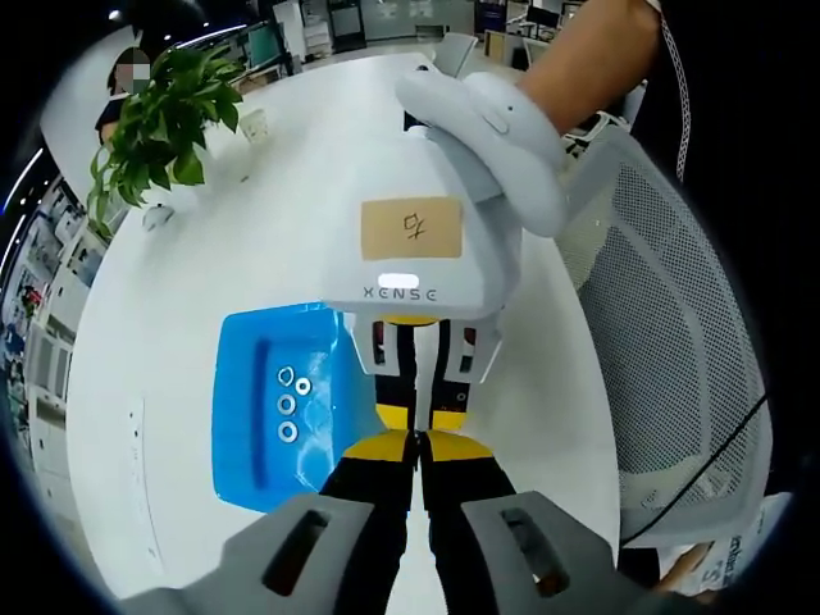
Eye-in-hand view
* **shallower of the washer at 288,432 and the tan sticker:** The tan sticker.
* **the tan sticker size along longest axis:** 0.025 m.
